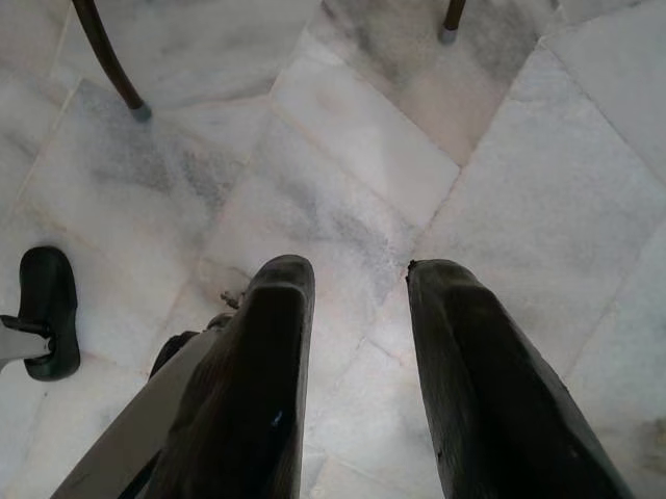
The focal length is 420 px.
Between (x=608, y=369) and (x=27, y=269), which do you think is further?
(x=608, y=369)

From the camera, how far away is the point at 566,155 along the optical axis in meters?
0.652

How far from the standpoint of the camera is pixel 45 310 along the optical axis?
0.593 metres

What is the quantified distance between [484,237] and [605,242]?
0.664 ft

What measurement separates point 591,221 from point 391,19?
1.459 feet

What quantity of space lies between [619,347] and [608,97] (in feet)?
1.329

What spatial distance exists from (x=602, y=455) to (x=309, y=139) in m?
0.601

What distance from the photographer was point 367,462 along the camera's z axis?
0.671m

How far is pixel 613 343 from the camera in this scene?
2.245 feet

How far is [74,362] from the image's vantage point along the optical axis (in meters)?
0.619

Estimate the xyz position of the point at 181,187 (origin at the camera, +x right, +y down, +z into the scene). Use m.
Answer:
(-0.225, -0.087, 0.617)

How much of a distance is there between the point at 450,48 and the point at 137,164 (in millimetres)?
496

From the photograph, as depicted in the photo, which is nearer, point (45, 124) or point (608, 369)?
point (45, 124)

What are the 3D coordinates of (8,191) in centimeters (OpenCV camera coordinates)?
(-47.1, -8.0, 60.2)

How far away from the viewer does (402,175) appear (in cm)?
63.6

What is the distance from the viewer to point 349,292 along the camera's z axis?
64.5cm

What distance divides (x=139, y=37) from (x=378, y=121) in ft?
1.195

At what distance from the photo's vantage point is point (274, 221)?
0.629 metres

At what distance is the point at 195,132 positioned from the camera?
612 millimetres

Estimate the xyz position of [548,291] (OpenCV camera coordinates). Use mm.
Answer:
(345, 72, 668)
